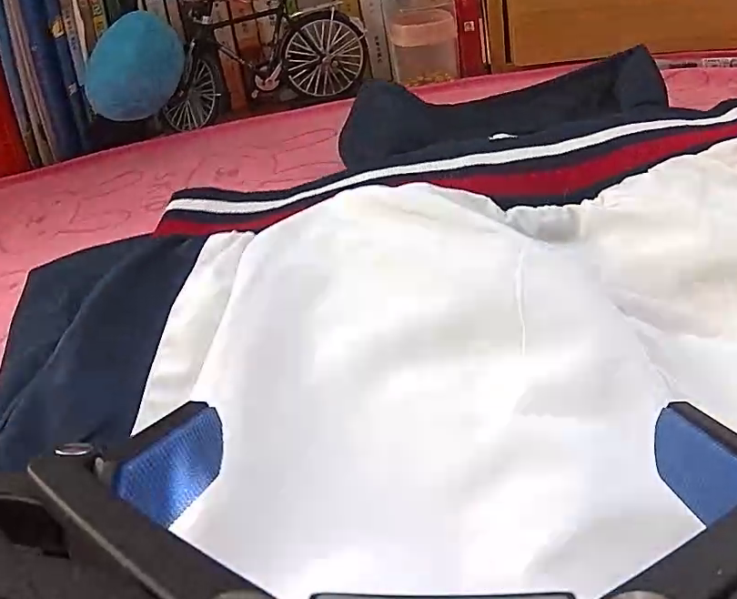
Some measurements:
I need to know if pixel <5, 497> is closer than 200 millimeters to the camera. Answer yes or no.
yes
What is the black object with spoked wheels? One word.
Bicycle
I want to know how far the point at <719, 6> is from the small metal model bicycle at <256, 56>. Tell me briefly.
About 366 millimeters apart.
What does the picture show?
A white and navy garment with a striped band lies on a pink surface in front of a gripper, with books, a model bicycle and a blue rounded object behind it.
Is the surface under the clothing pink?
Yes, it's pink.
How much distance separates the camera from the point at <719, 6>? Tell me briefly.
Close to 448 millimeters.
